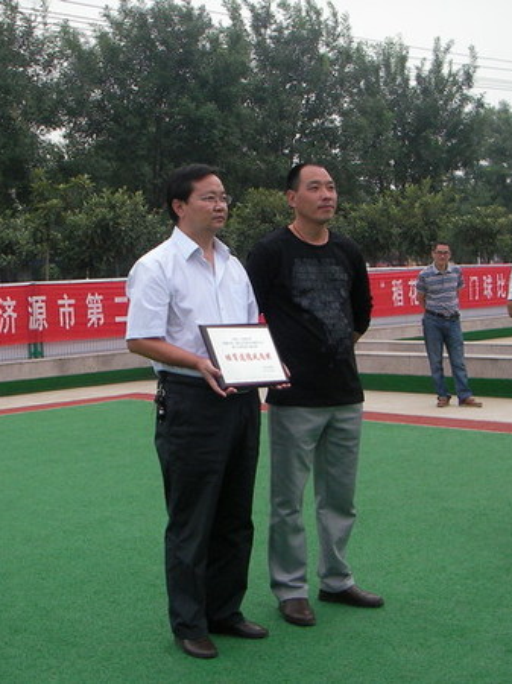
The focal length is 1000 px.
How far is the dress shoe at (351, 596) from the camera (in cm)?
407.5
